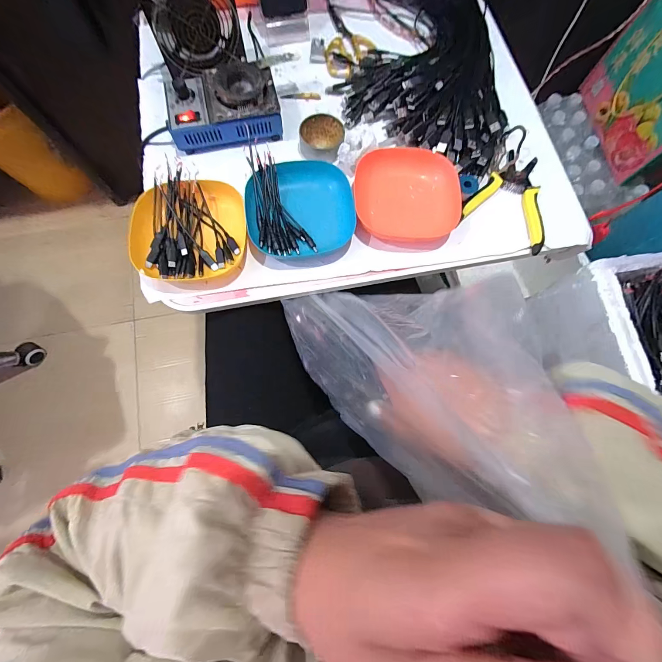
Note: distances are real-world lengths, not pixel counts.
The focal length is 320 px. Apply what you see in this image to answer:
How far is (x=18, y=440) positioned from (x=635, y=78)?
178.4 centimetres

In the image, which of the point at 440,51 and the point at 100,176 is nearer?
the point at 440,51

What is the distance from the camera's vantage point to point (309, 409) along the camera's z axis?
43.6 cm

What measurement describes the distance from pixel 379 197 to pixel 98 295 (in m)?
0.971

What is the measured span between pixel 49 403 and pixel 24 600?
0.990 meters

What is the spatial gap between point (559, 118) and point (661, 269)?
63.6 cm

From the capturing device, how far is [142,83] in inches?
19.50

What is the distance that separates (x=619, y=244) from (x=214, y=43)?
87.3 cm

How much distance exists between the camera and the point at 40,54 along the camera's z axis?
0.637m

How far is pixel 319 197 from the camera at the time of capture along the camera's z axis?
0.430m

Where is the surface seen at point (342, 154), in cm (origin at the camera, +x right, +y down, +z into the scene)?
(1.5, -23.8, 43.4)

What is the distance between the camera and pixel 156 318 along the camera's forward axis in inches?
36.11

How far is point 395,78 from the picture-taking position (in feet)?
1.561

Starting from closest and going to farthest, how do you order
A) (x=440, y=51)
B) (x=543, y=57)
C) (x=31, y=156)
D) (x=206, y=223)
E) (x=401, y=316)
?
(x=401, y=316) → (x=206, y=223) → (x=440, y=51) → (x=543, y=57) → (x=31, y=156)

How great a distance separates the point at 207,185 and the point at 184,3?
24.2 cm

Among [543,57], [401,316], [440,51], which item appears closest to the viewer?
[401,316]

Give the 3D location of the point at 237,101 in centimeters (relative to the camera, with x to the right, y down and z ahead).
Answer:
(-12.6, -30.8, 43.3)

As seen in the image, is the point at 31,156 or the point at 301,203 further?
the point at 31,156

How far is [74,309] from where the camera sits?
969 mm

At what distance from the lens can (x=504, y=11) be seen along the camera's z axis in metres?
0.684

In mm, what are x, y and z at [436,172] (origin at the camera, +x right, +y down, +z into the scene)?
(144, -216, 440)

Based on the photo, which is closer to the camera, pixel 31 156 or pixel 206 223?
pixel 206 223

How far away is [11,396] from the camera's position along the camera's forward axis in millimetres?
877
